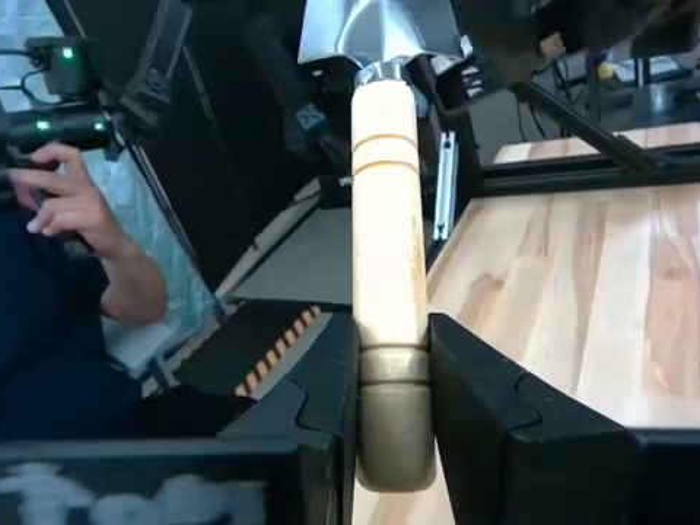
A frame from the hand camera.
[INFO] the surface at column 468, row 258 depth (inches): 23
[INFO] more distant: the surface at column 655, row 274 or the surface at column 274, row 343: surface at column 274, row 343
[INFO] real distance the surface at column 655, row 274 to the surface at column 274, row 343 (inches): 66
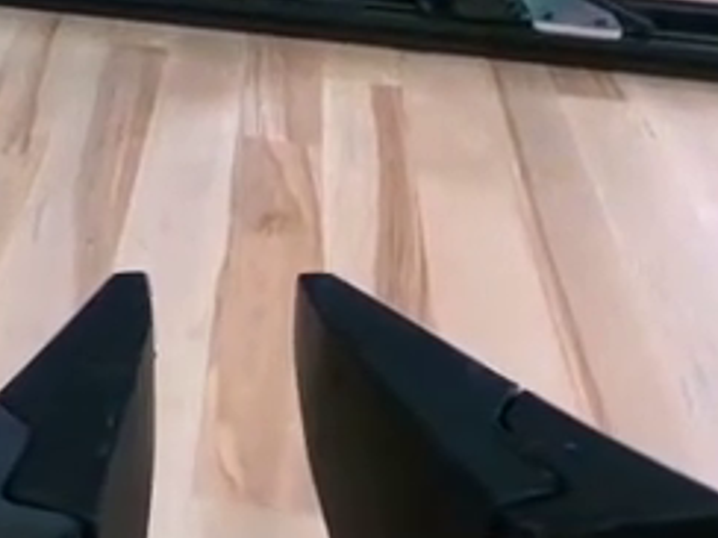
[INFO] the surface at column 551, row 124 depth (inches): 21
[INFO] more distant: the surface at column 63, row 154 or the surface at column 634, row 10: surface at column 634, row 10
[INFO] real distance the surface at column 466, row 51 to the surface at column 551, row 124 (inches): 3
